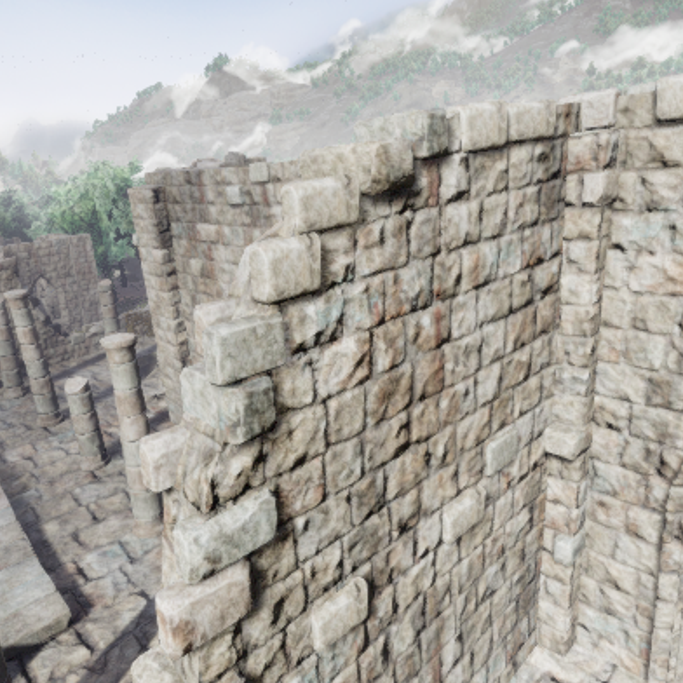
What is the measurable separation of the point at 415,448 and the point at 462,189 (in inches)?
92.2

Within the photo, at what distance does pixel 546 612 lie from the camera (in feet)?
25.3

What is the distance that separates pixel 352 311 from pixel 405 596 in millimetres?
2967

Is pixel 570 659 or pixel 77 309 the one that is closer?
pixel 570 659

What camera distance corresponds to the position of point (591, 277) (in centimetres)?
615

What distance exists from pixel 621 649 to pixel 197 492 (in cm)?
645

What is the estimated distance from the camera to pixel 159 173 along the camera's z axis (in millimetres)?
12773

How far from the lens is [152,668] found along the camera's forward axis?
4.14 meters

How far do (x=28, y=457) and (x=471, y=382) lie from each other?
507 inches

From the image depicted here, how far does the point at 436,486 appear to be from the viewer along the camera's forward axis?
5.51 meters

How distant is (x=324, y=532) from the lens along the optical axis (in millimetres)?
4537

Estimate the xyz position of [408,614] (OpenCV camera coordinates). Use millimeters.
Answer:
(619, 2599, 5593)

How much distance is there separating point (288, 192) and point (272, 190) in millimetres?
6730

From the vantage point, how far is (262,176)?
1019 centimetres

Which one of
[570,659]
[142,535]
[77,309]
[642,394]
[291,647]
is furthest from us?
[77,309]

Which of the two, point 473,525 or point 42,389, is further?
point 42,389

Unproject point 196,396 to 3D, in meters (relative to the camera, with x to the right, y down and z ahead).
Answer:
(-1.05, 0.38, 3.93)

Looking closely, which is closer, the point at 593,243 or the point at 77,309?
the point at 593,243

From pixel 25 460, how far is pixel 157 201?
744 cm

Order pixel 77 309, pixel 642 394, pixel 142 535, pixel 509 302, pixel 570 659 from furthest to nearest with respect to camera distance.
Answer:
pixel 77 309 → pixel 142 535 → pixel 570 659 → pixel 642 394 → pixel 509 302

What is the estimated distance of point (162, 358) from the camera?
581 inches

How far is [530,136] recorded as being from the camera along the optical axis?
537 centimetres

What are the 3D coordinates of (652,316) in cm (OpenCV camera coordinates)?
(322, -29, 608)
